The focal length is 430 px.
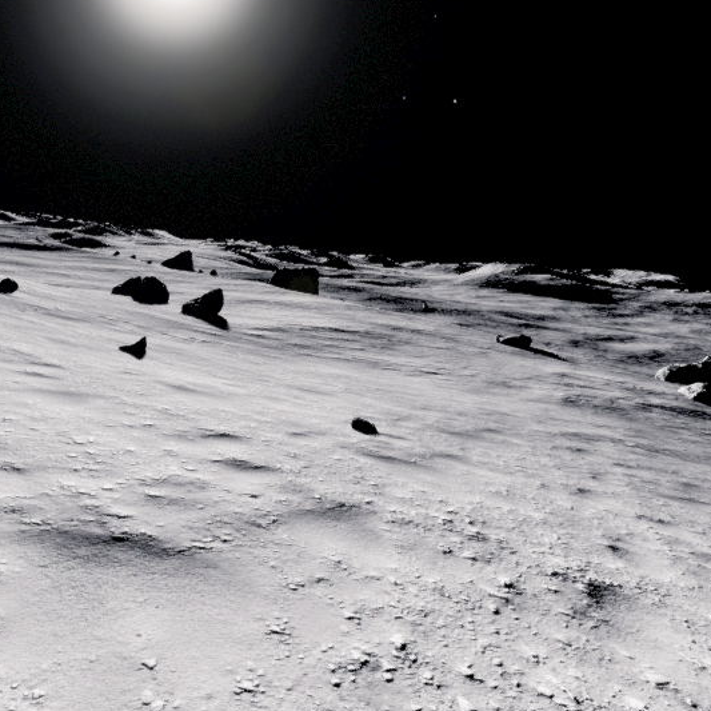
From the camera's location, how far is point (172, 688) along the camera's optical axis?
1.50m

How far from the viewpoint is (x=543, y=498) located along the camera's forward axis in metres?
5.96

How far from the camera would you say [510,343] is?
41.3 m

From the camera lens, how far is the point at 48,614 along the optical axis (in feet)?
5.55

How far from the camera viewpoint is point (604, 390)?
970 inches

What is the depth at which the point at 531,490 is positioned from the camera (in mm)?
6279

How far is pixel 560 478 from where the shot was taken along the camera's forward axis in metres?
7.79

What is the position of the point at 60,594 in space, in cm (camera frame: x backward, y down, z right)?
(-182, 109, -134)

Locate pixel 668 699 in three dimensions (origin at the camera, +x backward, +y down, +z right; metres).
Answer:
(-2.25, 1.83, 1.66)

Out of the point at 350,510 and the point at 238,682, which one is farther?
the point at 350,510

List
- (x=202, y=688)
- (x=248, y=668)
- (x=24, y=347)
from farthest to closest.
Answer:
(x=24, y=347)
(x=248, y=668)
(x=202, y=688)

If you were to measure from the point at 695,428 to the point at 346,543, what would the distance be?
20.5m

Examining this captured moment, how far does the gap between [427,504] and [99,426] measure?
3.60 meters

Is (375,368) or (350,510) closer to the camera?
(350,510)

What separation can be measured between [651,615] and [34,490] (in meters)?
4.49

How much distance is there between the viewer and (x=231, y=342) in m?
19.6

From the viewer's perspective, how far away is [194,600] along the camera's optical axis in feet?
6.67

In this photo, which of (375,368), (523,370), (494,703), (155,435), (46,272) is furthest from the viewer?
(46,272)

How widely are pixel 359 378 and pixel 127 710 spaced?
15.1 metres

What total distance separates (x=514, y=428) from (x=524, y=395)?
7.79 m

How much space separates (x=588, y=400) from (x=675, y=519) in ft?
49.2

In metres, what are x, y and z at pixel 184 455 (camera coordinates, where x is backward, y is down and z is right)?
(-4.16, 1.02, -1.71)

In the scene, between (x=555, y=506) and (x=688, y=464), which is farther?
(x=688, y=464)
